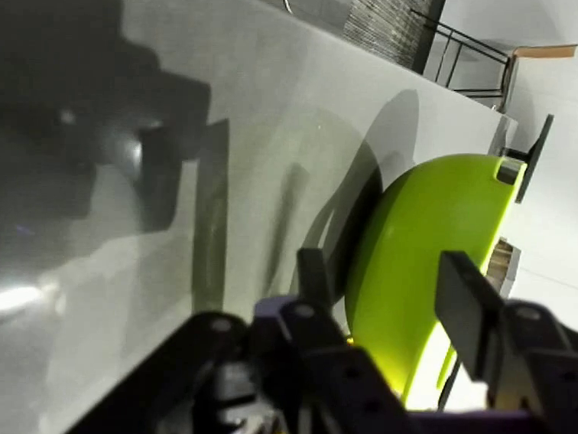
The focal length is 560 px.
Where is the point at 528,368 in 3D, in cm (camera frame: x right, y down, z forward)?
(4.4, 2.8, 10.2)

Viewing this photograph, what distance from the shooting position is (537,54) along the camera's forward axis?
393.6 centimetres

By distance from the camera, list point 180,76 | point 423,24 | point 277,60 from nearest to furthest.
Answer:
point 180,76, point 277,60, point 423,24

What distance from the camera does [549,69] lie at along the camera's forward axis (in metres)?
3.943

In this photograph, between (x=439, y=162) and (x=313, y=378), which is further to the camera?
(x=439, y=162)

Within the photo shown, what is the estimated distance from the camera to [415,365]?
307mm

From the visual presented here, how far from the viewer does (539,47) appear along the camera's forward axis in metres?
3.930

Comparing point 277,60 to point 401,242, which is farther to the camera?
point 401,242

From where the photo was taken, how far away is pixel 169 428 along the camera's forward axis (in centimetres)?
9.0

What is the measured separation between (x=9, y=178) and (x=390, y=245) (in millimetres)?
252

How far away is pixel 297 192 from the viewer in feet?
0.896

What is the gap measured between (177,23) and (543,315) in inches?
4.55

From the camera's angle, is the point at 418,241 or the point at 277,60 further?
the point at 418,241

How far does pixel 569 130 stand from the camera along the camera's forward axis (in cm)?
393.0

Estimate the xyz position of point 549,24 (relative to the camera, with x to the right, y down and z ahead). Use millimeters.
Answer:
(1797, -1330, 3915)

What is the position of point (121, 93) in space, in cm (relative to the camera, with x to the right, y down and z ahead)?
(-4.1, -3.0, 13.9)

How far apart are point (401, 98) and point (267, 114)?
0.195 meters

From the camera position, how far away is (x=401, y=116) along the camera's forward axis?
0.408 meters

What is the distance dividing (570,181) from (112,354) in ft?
14.157

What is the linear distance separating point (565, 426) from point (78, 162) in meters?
0.114

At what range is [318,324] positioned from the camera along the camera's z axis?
12.1cm

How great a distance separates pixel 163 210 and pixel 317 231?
0.159 m

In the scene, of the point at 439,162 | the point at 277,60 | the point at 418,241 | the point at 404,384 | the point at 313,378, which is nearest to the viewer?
the point at 313,378
